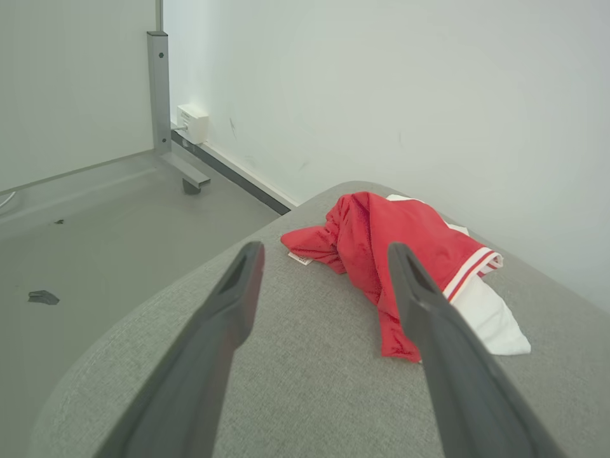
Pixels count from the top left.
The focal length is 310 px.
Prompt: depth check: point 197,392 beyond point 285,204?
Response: no

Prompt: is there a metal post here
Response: yes

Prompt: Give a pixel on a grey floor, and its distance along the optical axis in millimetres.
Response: 35,254, 660 mm

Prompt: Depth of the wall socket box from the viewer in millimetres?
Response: It's 900 mm away.

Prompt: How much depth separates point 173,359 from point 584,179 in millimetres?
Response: By about 408 mm.

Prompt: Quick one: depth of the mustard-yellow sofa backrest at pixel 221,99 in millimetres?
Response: I can't tell, because I don't see any mustard-yellow sofa backrest.

